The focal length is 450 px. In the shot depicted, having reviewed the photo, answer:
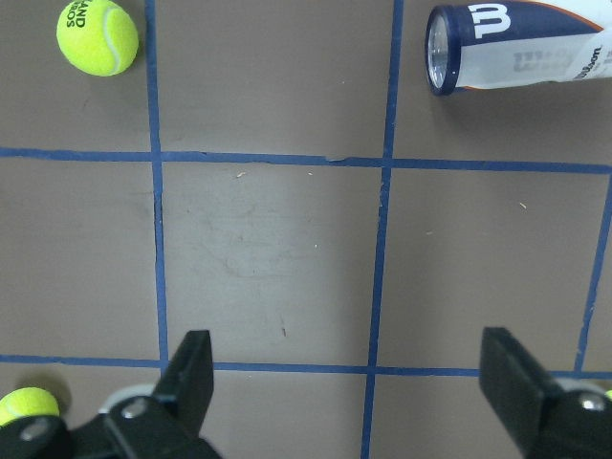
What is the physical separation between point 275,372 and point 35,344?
10.86 inches

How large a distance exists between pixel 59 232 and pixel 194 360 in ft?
1.411

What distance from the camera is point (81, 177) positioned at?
46.6 centimetres

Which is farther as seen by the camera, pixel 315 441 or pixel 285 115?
pixel 315 441

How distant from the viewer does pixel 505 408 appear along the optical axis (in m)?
0.125

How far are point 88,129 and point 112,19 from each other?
118 mm

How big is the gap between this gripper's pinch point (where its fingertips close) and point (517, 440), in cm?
6.2

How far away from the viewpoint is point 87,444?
0.315 ft

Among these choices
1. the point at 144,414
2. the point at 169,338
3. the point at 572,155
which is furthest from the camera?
the point at 169,338

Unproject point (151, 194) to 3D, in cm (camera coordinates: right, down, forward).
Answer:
(-17.1, -3.5, 47.1)

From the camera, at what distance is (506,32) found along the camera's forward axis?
0.367 m

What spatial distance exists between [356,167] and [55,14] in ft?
1.081

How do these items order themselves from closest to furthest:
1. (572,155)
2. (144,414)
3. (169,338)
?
(144,414), (572,155), (169,338)

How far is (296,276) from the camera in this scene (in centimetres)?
49.1

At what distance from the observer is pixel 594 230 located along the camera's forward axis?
1.577ft

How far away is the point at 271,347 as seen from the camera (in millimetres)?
510

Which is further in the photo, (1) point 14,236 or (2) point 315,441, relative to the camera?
(2) point 315,441

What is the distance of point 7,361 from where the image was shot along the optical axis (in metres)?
0.514

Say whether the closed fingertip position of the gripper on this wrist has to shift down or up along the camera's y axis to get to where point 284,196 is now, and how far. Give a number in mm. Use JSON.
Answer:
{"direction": "up", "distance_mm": 72}

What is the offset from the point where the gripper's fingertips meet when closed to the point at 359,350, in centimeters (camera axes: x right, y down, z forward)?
(4.0, 10.2, 35.2)

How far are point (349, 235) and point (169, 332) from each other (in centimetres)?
23.1

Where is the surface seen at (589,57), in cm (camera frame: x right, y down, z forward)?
(23.3, -14.4, 37.7)

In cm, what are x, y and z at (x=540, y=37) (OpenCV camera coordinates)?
(18.7, -15.7, 36.8)

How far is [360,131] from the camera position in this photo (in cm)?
45.7

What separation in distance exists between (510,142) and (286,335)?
12.47 inches

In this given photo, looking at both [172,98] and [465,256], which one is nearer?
[172,98]

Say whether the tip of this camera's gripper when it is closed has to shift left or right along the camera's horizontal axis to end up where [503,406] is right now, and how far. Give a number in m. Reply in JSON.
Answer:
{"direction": "right", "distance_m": 0.042}
